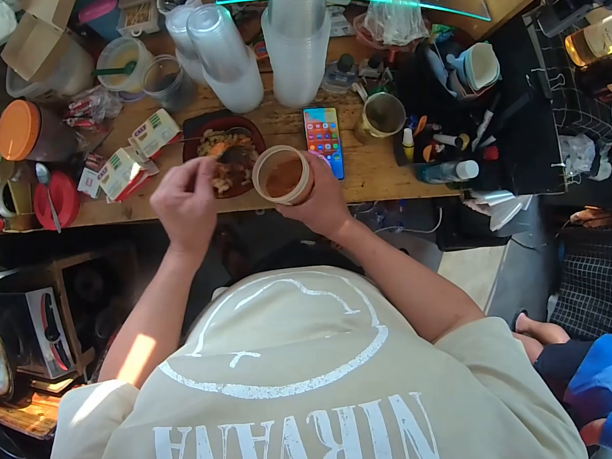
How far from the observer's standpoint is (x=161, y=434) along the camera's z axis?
0.579ft

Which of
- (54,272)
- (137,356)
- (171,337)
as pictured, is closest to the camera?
(137,356)

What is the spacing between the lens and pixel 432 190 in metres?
0.643

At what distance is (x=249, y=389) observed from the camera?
0.725ft

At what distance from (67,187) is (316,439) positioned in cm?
70.5

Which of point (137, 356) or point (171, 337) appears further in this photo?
point (171, 337)

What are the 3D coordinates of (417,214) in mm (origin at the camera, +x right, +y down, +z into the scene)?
(441, -57, 1194)

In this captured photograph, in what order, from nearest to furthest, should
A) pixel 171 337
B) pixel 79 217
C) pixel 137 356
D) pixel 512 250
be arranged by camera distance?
pixel 137 356
pixel 171 337
pixel 79 217
pixel 512 250

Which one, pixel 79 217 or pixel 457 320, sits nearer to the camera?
pixel 457 320

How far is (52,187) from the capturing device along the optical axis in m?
0.547

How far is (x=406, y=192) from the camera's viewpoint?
2.103 feet

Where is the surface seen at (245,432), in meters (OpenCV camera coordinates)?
(-0.040, 0.146, 0.190)

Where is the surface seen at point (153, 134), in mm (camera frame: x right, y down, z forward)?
(-311, -195, 576)

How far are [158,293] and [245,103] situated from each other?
404mm

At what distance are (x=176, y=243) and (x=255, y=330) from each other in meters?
0.162

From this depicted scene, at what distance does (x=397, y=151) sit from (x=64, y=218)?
75.5cm

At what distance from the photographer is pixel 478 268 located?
153.0 cm

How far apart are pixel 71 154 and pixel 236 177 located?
1.367 feet

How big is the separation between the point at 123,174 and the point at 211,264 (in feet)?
2.987

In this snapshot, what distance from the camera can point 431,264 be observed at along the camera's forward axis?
1.536 metres

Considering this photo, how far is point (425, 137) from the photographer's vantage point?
58.5cm

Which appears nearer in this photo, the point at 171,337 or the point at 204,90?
the point at 171,337

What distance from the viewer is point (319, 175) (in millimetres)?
499
